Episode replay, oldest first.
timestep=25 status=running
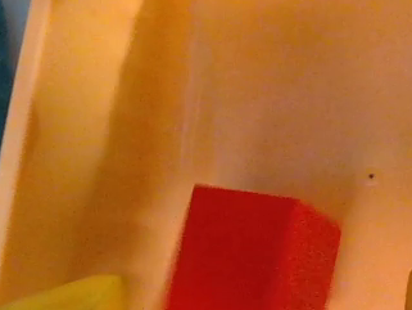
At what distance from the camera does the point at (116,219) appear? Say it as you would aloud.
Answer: Six inches
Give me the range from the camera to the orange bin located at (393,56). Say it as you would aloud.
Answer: Six inches
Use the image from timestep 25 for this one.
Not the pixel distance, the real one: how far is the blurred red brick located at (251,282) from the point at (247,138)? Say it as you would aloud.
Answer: Two inches
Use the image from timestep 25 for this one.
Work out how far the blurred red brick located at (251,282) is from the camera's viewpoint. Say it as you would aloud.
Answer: Five inches
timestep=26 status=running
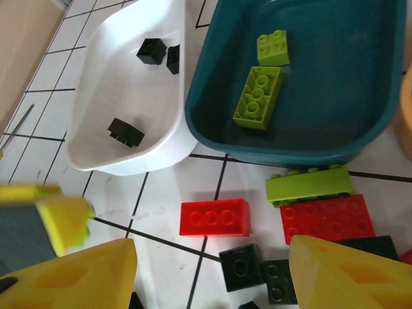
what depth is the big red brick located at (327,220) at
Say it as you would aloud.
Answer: Eight inches
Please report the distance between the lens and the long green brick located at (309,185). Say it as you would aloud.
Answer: Eight inches
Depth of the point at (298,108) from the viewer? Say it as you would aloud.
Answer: Ten inches
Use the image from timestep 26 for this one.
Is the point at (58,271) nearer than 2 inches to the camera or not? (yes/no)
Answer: No
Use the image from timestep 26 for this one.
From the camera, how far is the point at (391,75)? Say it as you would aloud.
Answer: Seven inches
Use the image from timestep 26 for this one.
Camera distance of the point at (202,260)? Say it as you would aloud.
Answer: Ten inches
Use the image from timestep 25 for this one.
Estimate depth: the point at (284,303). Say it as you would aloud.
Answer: Five inches
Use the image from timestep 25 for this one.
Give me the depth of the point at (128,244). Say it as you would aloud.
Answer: Six inches
